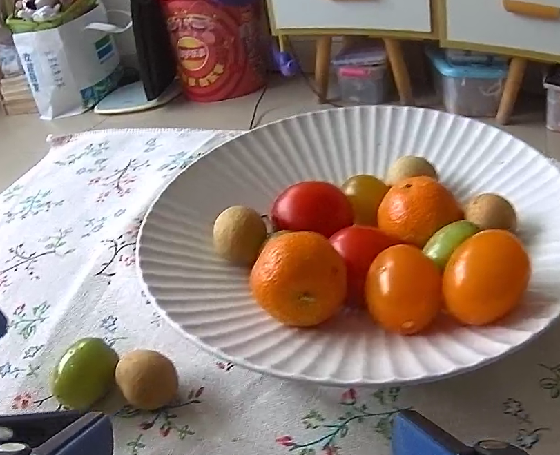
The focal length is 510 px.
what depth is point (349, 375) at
Close to 154mm.

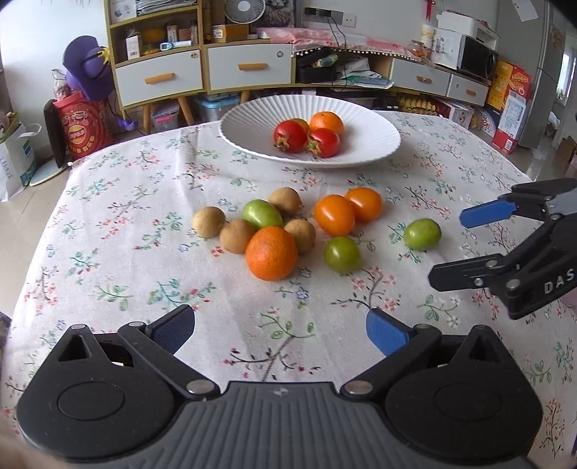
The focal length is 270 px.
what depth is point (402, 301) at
Close to 176mm.

